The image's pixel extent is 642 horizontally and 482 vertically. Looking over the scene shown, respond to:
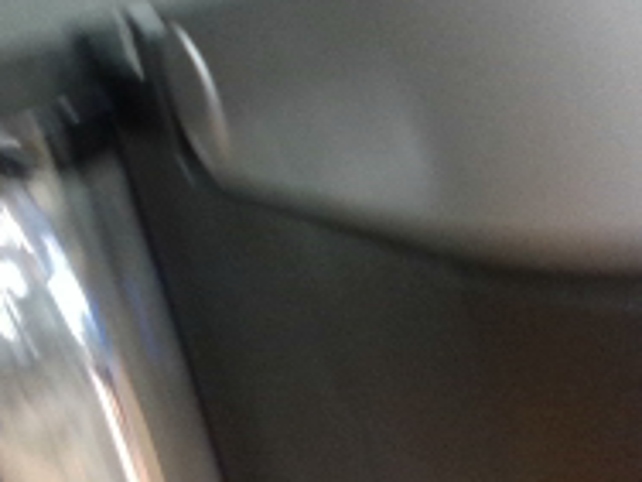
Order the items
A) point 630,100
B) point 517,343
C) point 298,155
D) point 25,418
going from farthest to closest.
point 25,418
point 298,155
point 517,343
point 630,100

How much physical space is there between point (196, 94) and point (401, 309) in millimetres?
69

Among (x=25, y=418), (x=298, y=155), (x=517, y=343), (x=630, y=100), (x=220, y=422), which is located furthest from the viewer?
(x=220, y=422)

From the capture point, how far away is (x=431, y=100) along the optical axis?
11.6cm

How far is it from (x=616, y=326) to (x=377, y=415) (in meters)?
0.062

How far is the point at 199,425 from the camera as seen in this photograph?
237 millimetres

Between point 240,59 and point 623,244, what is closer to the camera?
point 623,244

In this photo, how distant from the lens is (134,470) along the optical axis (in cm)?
19.1

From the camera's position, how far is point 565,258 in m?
0.106

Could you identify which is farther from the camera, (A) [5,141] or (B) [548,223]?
(A) [5,141]

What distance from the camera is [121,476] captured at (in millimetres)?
190

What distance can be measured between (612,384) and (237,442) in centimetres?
13.5

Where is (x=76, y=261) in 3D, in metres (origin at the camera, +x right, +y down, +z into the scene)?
(-0.048, 0.004, 0.205)

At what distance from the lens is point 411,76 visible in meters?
0.118

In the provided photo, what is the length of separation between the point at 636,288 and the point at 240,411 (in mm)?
133

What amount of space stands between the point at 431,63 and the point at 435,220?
0.065ft

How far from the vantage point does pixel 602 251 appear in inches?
4.03

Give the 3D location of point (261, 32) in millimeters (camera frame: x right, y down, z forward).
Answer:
(-9, -31, 153)

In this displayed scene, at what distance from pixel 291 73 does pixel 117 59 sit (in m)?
0.088

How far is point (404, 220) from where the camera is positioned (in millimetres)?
131

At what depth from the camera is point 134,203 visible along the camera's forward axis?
0.229 meters

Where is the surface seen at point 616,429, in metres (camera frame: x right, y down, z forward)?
(0.030, 0.019, 0.110)

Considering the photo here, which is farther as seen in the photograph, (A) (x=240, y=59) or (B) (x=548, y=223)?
(A) (x=240, y=59)
